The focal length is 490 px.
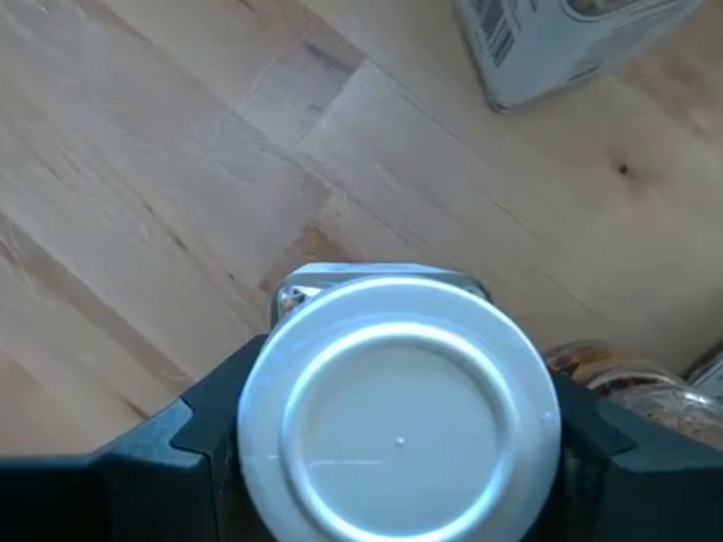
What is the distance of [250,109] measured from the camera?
169mm

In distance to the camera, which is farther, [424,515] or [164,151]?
[164,151]

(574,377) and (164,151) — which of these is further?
(164,151)

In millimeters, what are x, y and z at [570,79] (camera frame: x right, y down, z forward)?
(59, -55, 143)

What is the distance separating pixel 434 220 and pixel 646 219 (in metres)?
0.07

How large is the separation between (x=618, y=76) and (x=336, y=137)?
93mm

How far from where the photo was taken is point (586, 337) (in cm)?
17.1

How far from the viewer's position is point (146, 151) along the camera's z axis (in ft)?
0.56

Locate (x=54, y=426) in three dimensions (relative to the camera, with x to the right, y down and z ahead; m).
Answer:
(-0.122, 0.062, 0.184)

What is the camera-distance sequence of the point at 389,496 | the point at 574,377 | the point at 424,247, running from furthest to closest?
the point at 424,247 → the point at 574,377 → the point at 389,496

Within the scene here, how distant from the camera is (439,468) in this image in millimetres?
67

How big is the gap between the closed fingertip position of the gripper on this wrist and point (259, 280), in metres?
0.08

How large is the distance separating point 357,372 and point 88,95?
164 mm

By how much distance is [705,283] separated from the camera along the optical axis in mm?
166

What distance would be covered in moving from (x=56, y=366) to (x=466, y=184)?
169 millimetres

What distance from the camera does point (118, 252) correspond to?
17.6 cm

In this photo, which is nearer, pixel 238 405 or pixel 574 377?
pixel 238 405

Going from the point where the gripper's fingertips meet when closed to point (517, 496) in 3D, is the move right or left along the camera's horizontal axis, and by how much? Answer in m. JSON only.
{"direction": "right", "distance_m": 0.018}

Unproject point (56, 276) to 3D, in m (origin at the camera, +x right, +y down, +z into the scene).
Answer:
(-0.117, 0.002, 0.178)

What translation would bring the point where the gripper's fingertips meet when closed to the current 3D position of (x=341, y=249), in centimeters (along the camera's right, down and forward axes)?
(-1.1, -2.6, 6.2)

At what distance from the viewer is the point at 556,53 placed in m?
0.11

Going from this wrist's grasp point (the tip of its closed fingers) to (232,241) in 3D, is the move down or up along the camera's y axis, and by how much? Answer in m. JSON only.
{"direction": "up", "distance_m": 0.029}

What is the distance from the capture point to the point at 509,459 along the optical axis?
0.221ft

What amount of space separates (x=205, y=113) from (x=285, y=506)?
0.14 metres

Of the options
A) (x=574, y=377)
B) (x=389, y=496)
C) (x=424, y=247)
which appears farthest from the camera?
(x=424, y=247)

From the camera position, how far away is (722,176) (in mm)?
163

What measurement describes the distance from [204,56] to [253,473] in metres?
0.15
